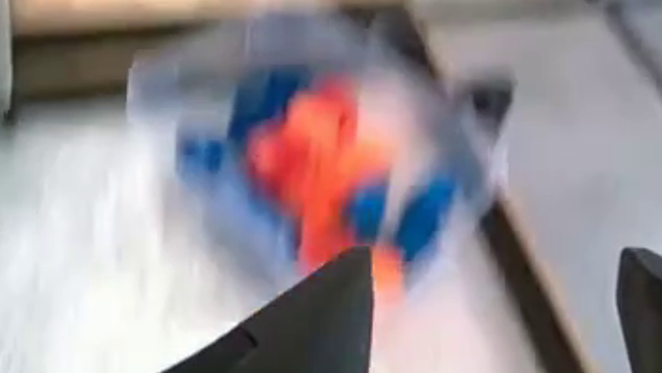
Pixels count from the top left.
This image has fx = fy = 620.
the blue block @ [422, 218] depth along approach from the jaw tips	254mm
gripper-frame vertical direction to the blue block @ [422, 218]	Down
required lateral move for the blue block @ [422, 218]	Left
